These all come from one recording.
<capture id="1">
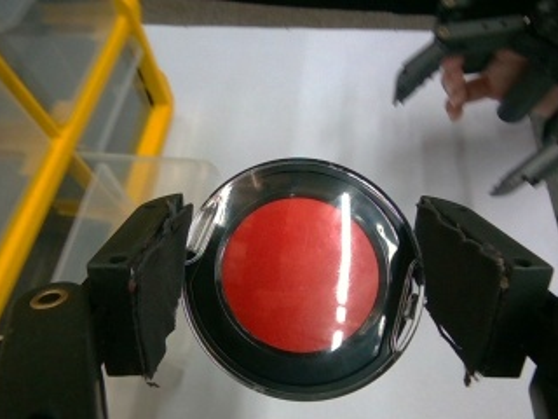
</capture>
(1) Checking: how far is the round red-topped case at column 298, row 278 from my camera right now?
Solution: That's 0.081 m.
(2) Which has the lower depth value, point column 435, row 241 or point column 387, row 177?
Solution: Point column 435, row 241 is in front.
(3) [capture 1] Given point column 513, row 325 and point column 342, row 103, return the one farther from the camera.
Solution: Farther: point column 342, row 103
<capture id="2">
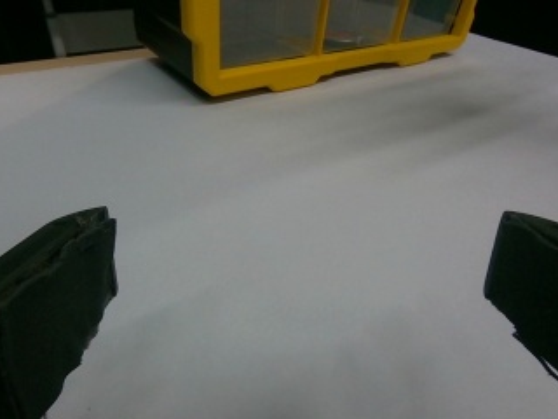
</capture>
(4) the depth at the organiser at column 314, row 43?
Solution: Somewhere near 0.375 m.
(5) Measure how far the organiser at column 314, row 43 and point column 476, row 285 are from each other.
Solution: It's about 0.280 m.
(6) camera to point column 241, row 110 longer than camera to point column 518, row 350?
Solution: yes
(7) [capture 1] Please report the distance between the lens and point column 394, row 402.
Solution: 0.260 m, roughly.
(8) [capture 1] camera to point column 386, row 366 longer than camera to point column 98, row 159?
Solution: no
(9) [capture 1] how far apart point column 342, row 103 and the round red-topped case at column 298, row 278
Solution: The distance is about 0.340 m.
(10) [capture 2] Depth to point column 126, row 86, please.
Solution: Depth: 0.347 m.
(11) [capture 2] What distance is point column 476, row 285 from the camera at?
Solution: Looks like 0.192 m.
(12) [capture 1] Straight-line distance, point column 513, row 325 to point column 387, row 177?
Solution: The distance is about 0.287 m.
